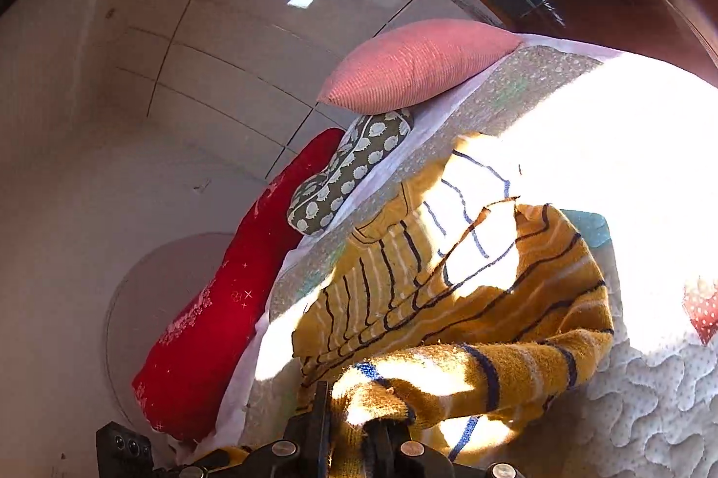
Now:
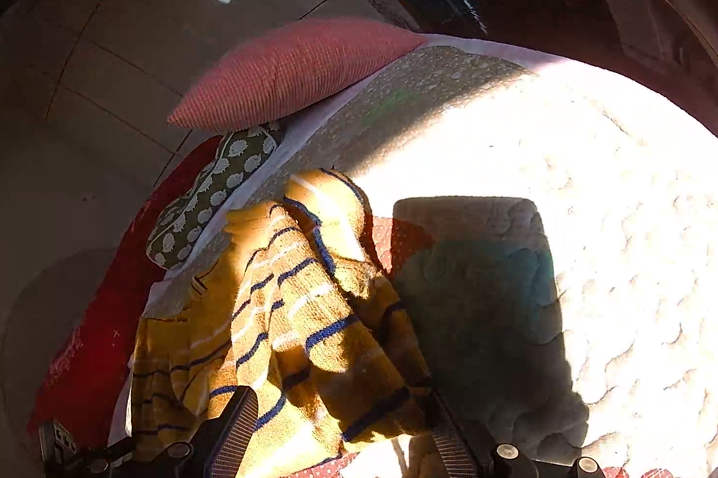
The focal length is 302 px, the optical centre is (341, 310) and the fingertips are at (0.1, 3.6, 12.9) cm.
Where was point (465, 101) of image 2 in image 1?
[571, 89]
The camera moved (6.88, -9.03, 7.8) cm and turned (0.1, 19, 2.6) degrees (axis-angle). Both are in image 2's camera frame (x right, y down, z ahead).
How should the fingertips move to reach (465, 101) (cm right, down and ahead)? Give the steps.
Match in image 1: (571, 89)
Lens distortion: too large to triangulate
Estimated depth ≈ 19.0 cm
Right of the camera ≈ 10.3 cm
Down from the camera ≈ -17.4 cm
Offset = (right, down, depth) - fingertips = (10.3, -17.4, 19.0) - (0.1, 3.6, 12.9) = (10.2, -21.0, 6.1) cm
Between the fingers? no
